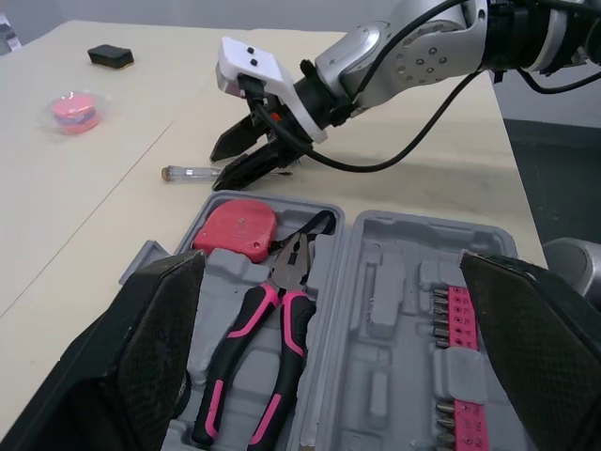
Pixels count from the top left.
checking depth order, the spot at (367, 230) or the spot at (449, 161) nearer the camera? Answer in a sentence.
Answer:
I'd say the spot at (367, 230).
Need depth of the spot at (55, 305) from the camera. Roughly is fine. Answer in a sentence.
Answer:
It's 0.27 m away.
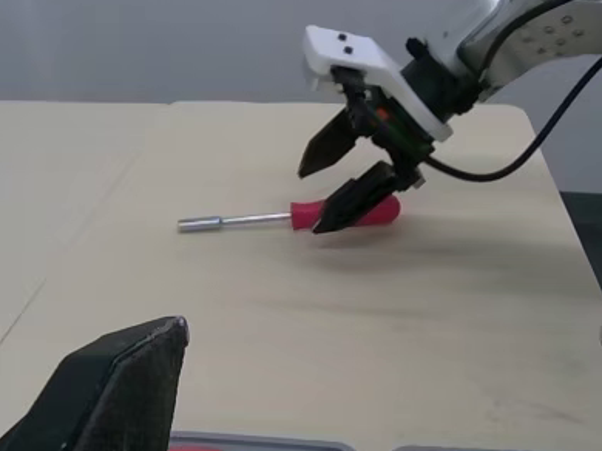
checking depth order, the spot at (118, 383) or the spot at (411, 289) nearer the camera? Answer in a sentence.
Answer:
I'd say the spot at (118, 383).
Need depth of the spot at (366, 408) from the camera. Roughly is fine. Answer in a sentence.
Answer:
It's 0.32 m away.
